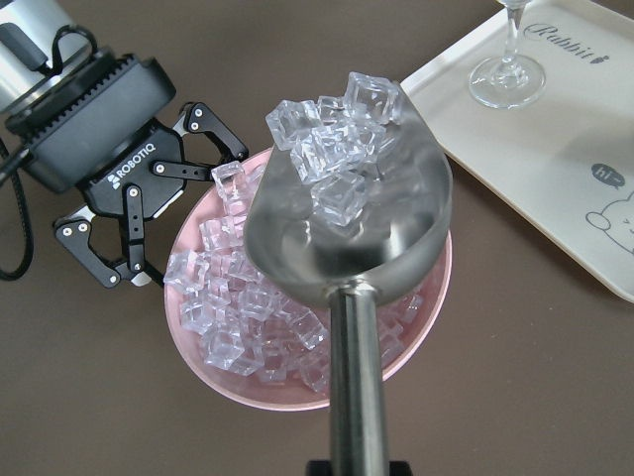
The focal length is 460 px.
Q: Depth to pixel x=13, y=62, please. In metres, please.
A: 0.263 metres
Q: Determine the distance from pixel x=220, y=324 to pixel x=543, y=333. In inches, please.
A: 9.2 inches
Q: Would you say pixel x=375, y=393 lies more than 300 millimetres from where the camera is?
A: no
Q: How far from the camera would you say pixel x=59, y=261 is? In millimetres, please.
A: 493 millimetres
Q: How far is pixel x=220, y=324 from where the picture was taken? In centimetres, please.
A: 32.9 centimetres
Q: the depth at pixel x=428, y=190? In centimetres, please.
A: 14.1 centimetres
